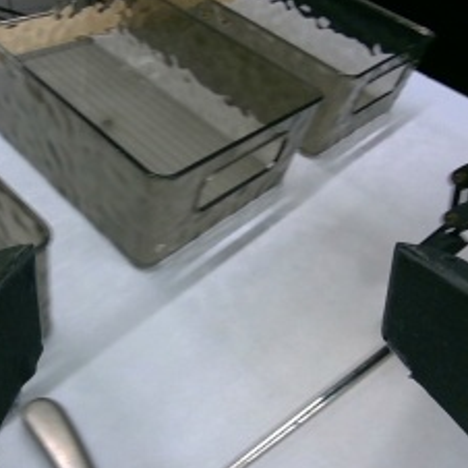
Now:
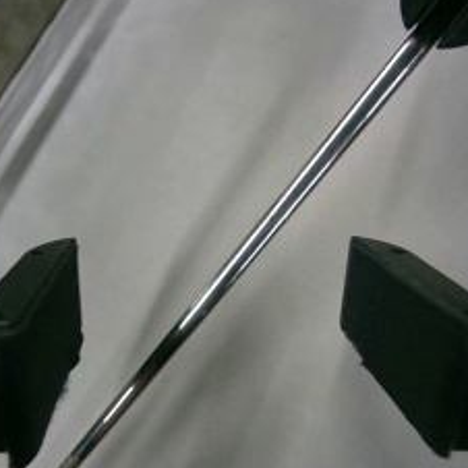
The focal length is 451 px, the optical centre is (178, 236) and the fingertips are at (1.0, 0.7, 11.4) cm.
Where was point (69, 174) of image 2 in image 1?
[244, 275]
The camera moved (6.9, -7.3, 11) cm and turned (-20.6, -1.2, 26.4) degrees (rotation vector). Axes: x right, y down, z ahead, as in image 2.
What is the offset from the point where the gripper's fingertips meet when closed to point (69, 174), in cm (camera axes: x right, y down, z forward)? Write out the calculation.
In image 1: (244, 275)
Lens distortion: small
With the camera's turn undone = (244, 275) rotated by (20.6, 1.2, -26.4) degrees = (229, 77)
Shift in x = 229 − 69 = 160 px
Pixels from centre = 229 − 178 = 51 px
Depth = (focal length × move right − pixels from centre × move ahead) ÷ shift = (451 × 6.9 − 51 × 11) ÷ 160 = (3111.9 − 561) ÷ 160 = 2550.9 ÷ 160 = 15.9 cm
Right of the camera = (x − centre x) × depth ÷ focal length = (69 − 178) × 15.9 ÷ 451 = -3.8 cm
Down from the camera = (y − centre y) × depth ÷ focal length = (174 − 236) × 15.9 ÷ 451 = -2.2 cm
Offset = (right, down, depth) − fingertips = (-3.8, -2.2, 15.9) − (1.0, 0.7, 11.4) = (-4.8, -2.9, 4.5) cm
Is that point where the fingertips would close? no
